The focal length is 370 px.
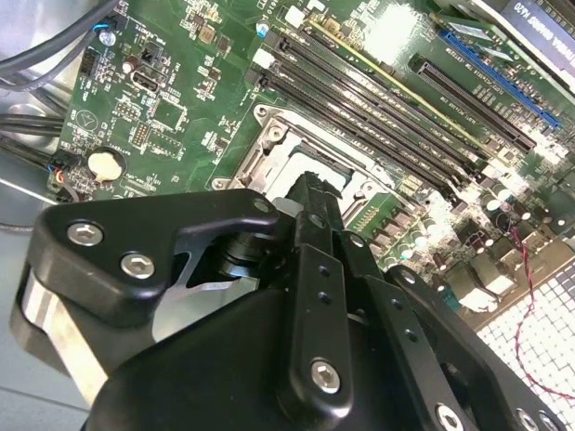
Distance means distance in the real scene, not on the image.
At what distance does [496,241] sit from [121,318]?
26.8 centimetres

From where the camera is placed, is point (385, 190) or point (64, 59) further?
point (385, 190)

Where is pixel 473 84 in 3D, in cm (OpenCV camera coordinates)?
(10.4, -7.3, 20.4)

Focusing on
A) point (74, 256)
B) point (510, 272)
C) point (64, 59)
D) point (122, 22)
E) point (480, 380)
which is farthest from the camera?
point (510, 272)

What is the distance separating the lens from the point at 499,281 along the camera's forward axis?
25.1cm

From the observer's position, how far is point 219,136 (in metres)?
0.221

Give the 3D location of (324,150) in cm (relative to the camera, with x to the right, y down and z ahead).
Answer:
(2.2, -3.8, 21.8)

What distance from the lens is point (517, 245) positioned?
25.3 centimetres

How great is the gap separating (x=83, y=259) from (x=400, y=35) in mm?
187

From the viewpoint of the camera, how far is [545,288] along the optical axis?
0.778 ft

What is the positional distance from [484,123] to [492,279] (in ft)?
0.359

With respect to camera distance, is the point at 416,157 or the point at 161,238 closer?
the point at 161,238

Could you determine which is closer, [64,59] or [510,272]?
[64,59]

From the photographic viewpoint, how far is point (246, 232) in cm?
10.5

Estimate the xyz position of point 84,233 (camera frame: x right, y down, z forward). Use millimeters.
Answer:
(-39, 3, 70)

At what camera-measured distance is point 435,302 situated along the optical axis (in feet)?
0.361

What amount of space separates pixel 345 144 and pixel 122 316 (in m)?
0.180

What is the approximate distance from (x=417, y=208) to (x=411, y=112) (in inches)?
2.67

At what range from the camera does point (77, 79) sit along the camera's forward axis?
20.1cm

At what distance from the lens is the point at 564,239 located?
23.3 centimetres

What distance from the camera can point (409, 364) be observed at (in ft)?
0.238

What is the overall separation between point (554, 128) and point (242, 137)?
187 millimetres

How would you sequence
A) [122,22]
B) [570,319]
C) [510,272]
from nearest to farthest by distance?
[122,22] → [570,319] → [510,272]
